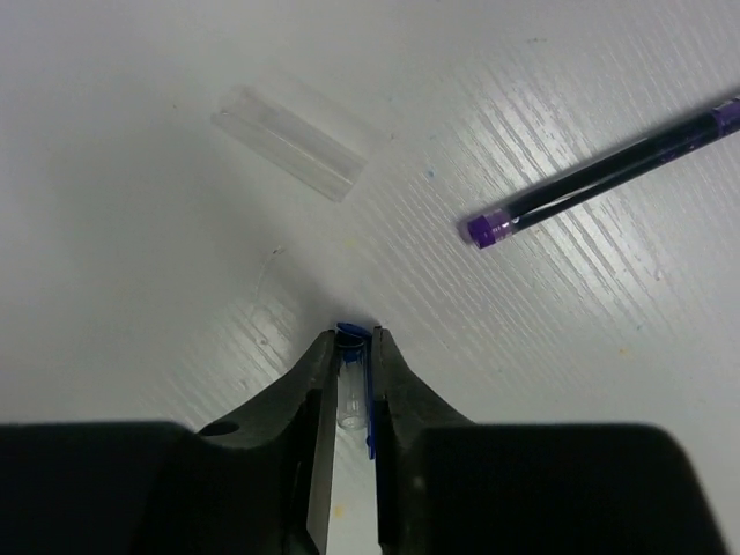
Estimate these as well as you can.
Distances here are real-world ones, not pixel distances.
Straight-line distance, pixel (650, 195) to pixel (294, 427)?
129 mm
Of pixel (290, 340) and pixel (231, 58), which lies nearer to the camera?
pixel (231, 58)
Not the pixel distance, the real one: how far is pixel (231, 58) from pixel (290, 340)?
86 mm
